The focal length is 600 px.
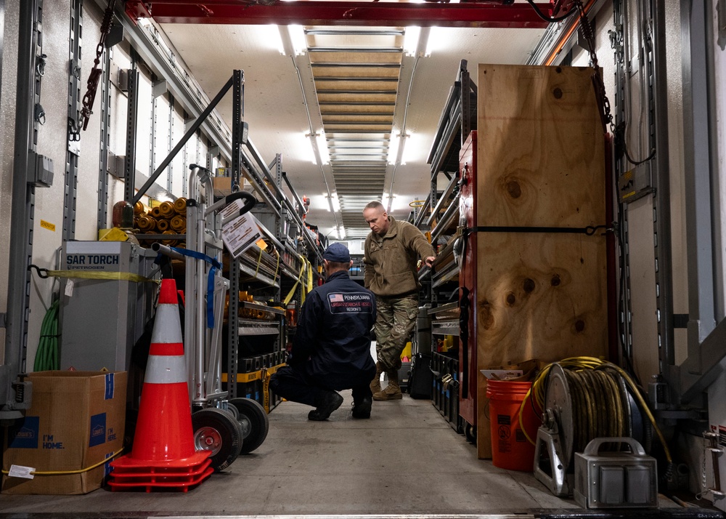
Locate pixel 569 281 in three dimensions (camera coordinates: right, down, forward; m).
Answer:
(1.21, 0.13, 3.53)

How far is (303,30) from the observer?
5.33 meters

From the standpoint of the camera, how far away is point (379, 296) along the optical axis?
21.1 ft

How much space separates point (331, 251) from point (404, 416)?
156 cm

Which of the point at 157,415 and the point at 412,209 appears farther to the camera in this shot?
the point at 412,209

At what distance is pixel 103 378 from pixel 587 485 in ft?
7.07

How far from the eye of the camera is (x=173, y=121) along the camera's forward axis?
241 inches

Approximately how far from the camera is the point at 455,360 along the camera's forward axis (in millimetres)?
4531

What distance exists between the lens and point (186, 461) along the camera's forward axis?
271 centimetres

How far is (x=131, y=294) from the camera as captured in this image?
10.6ft

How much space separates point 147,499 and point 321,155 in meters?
7.12

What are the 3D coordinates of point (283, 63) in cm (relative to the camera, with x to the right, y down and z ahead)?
(-81, -199, 610)

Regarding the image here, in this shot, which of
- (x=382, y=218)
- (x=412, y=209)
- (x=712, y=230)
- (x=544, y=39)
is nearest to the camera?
(x=712, y=230)

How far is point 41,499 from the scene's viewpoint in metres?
2.52

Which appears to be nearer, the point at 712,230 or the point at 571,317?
the point at 712,230

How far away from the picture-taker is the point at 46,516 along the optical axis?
2.22m

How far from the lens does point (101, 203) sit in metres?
3.94

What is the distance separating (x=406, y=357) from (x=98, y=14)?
637 cm

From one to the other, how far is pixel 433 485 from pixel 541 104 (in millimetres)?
2290

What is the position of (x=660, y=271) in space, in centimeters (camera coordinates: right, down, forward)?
(142, 6, 287)

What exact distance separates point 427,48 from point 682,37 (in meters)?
3.28

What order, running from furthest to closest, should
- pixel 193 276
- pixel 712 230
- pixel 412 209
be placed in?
pixel 412 209, pixel 193 276, pixel 712 230

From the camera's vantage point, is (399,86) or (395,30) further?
(399,86)
